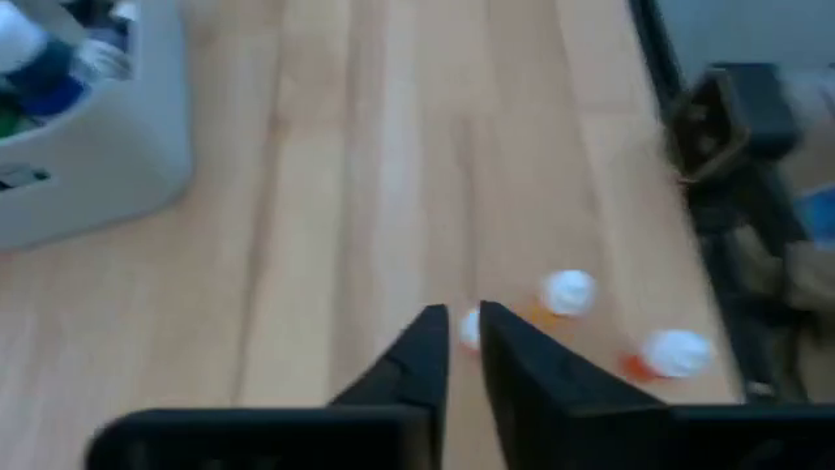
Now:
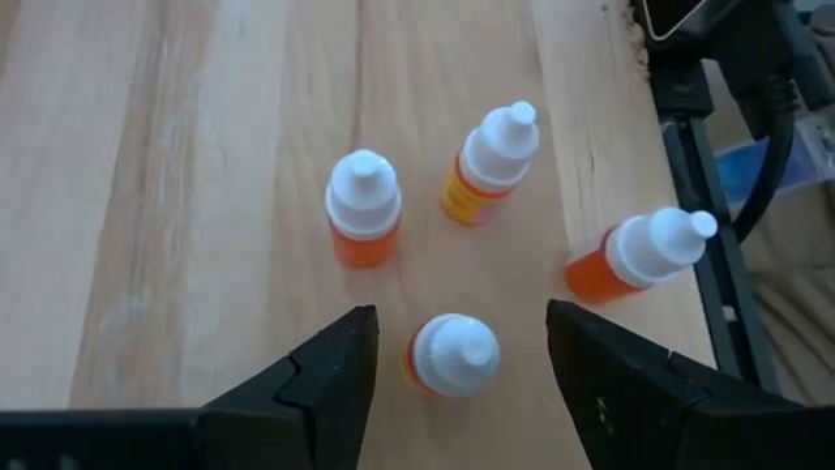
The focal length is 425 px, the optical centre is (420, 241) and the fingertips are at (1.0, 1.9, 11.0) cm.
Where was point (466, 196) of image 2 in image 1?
[547, 318]
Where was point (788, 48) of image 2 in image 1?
[773, 199]
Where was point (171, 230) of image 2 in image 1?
[363, 321]
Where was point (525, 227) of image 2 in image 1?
[591, 334]
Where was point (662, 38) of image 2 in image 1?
[695, 181]
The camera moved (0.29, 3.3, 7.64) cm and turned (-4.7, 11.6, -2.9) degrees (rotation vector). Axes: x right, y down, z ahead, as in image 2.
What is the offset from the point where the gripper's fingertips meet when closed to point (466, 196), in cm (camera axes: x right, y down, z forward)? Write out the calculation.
In image 1: (547, 318)
Lens distortion: small
Corrected for the turn = (547, 318) rotated by (4.7, -11.6, 2.9) degrees = (454, 284)
Shift in y = 284 - 196 = 88 px
Pixels from centre = 284 - 241 = 43 px
Depth = (focal length * move down - pixels from centre * move ahead) / shift = (425 * 3.3 - 43 * 7.64) / 88 = (1402.5 - 328.52) / 88 = 1073.98 / 88 = 12.2 cm
Right of the camera = (x - centre x) * depth / focal length = (466 - 420) * 12.2 / 425 = 1.3 cm
Down from the camera = (y - centre y) * depth / focal length = (196 - 241) * 12.2 / 425 = -1.3 cm
Offset = (right, down, depth) - fingertips = (1.3, -1.3, 12.2) - (1.0, 1.9, 11.0) = (0.3, -3.2, 1.2) cm
Would closing now pinch that exact spot? no
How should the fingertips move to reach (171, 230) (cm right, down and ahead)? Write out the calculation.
In image 1: (363, 321)
Lens distortion: small
Corrected for the turn = (363, 321) rotated by (4.7, -11.6, 2.9) degrees = (270, 283)
Shift in x = 270 - 171 = 99 px
Pixels from centre = 270 - 420 = -150 px
Depth = (focal length * move right - pixels from centre * move ahead) / shift = (425 * 0.29 - (-150) * 7.64) / 99 = (123.25 - (-1146)) / 99 = 1269.25 / 99 = 12.8 cm
Right of the camera = (x - centre x) * depth / focal length = (171 - 420) * 12.8 / 425 = -7.5 cm
Down from the camera = (y - centre y) * depth / focal length = (230 - 241) * 12.8 / 425 = -0.3 cm
Offset = (right, down, depth) - fingertips = (-7.5, -0.3, 12.8) - (1.0, 1.9, 11.0) = (-8.5, -2.2, 1.8) cm
Would closing now pinch that exact spot? no
